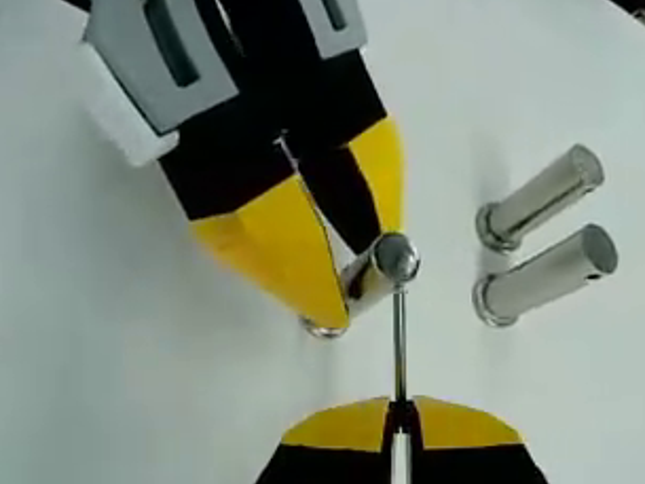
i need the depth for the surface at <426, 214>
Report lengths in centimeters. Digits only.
19.8

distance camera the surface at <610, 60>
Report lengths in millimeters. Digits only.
345

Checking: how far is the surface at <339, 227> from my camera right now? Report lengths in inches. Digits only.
5.5

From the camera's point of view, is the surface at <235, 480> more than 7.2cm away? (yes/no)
Yes

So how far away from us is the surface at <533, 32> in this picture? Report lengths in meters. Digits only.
0.308

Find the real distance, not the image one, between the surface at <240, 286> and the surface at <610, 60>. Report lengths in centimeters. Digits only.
40.7

